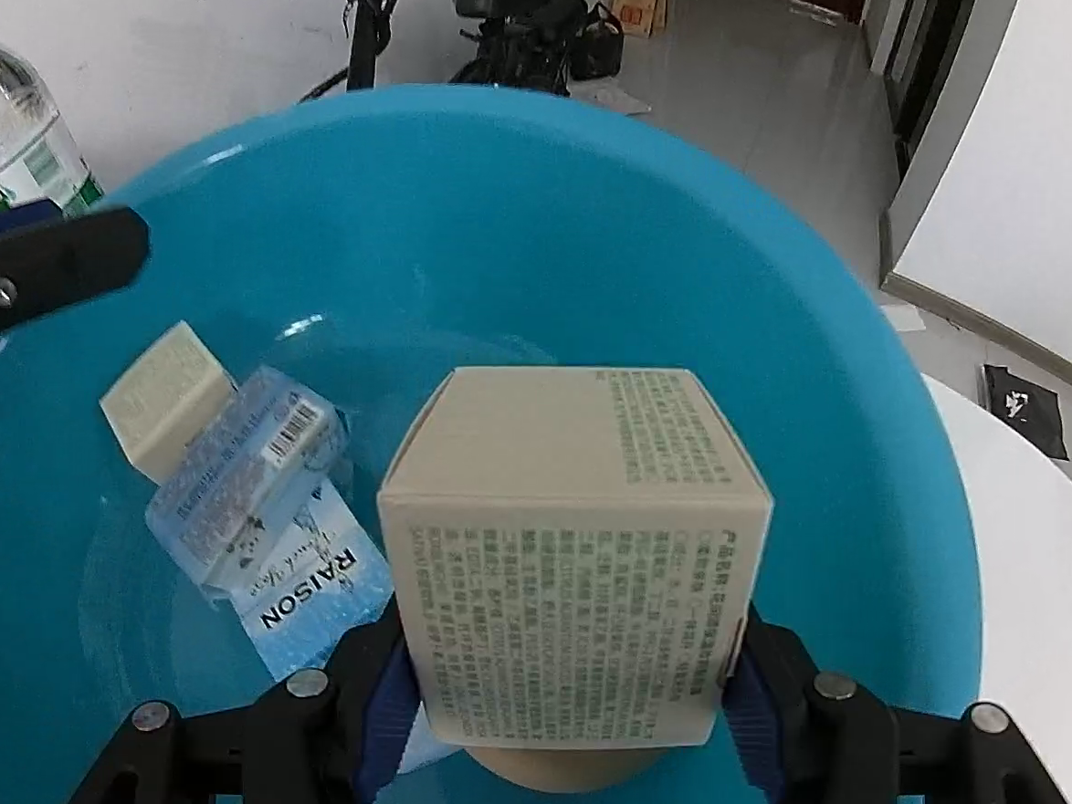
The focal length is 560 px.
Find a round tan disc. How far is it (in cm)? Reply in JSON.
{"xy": [557, 769], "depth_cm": 12.4}
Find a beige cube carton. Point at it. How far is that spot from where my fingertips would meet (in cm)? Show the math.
Where the fingertips would meet: at (568, 586), depth ~ 12.9 cm
Beige cube carton: at (576, 541), depth ~ 7.9 cm
Forward = object depth - fingertip depth = 7.9 - 12.9 = -5.0 cm
Right of the fingertips ~ 0.1 cm
Down from the fingertips ~ -2.1 cm
Total distance = sqrt(forward**2 + right**2 + down**2) = sqrt((-5.0)**2 + 0.1**2 + (-2.1)**2) = 5.4 cm
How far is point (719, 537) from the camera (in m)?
0.079
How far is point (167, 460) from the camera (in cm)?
17.3
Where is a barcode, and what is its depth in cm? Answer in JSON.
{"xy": [291, 429], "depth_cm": 17.1}
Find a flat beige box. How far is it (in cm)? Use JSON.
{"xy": [163, 386], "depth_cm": 17.3}
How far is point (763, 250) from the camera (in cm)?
14.4
